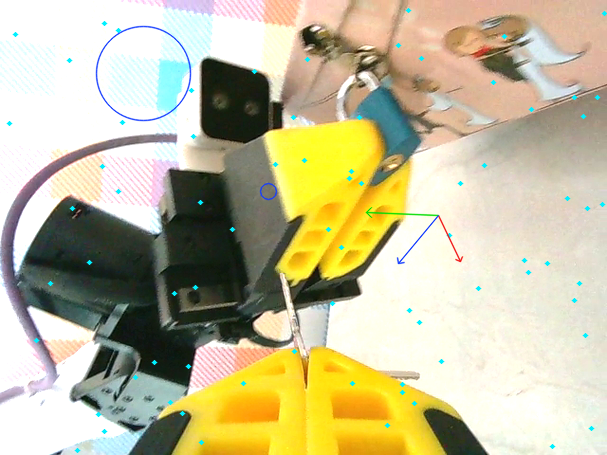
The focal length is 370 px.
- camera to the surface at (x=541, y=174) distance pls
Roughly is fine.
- 200 millimetres
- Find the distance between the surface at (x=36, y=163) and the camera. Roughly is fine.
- 648 millimetres
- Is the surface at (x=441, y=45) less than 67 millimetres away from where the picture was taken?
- no
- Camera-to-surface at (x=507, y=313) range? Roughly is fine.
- 217 millimetres
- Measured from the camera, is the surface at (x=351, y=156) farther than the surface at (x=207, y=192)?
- no
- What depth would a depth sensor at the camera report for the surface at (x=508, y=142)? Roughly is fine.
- 229 millimetres
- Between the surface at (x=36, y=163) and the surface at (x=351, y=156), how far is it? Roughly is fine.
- 718 millimetres
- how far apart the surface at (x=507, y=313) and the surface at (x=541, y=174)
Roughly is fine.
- 82 millimetres
